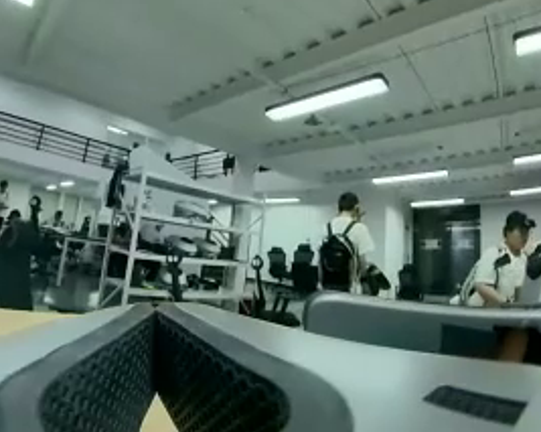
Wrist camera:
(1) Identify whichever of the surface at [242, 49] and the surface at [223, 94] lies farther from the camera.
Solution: the surface at [223, 94]
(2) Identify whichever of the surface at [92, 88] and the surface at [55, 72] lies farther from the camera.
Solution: the surface at [92, 88]
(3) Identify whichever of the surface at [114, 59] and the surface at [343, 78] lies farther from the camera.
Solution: the surface at [343, 78]
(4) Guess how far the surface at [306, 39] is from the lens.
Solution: 2.3 meters
